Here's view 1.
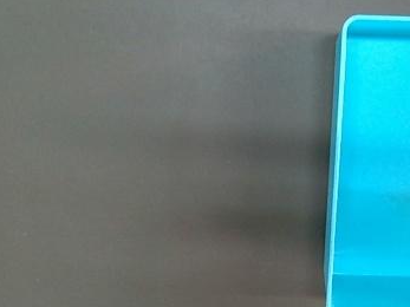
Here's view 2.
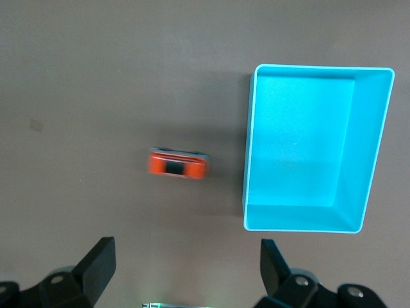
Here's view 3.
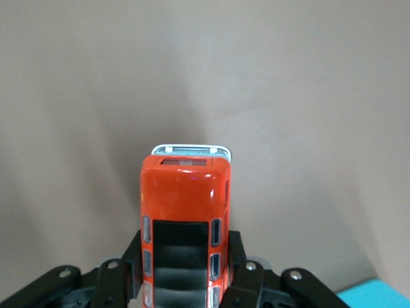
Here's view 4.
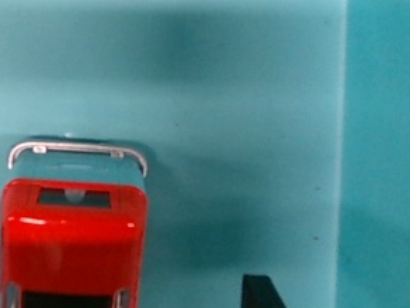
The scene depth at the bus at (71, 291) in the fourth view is 17.4 cm.
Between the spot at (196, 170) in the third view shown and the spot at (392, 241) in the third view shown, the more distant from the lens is the spot at (392, 241) in the third view shown.
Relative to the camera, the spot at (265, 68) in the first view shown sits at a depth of 53.8 cm.
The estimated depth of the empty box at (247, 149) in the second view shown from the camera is 49.8 cm.
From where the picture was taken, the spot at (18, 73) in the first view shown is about 58.0 cm away.
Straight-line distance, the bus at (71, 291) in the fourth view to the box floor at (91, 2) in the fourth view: 10.0 cm.
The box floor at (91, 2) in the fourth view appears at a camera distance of 19.3 cm.
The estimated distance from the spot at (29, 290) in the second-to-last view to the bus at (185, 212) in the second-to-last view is 7.0 cm.
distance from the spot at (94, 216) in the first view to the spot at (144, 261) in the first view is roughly 8.6 cm
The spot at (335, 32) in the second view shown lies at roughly 50.3 cm from the camera.
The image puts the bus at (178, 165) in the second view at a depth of 53.0 cm.
